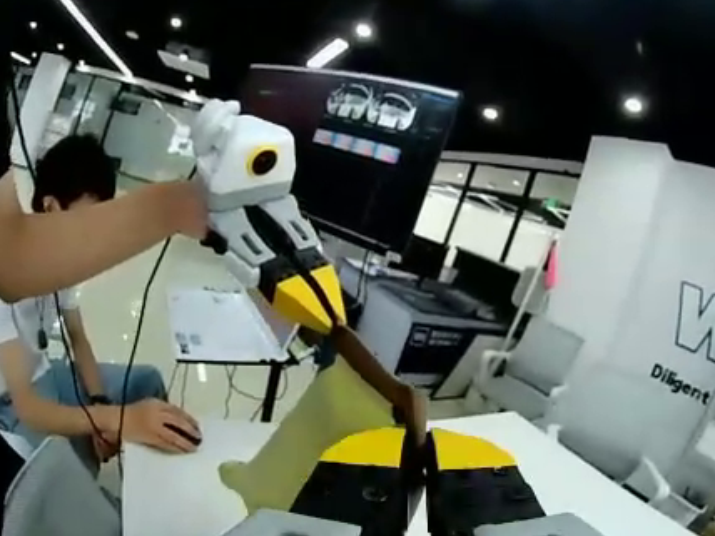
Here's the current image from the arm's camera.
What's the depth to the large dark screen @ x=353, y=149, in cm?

70.3 centimeters

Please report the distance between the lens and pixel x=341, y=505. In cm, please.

6.5 centimeters

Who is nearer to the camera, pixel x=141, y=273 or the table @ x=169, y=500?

the table @ x=169, y=500

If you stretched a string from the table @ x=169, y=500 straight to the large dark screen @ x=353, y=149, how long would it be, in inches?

28.9 inches

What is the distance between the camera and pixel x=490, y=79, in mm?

2973 millimeters

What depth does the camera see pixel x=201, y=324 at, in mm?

776 millimeters

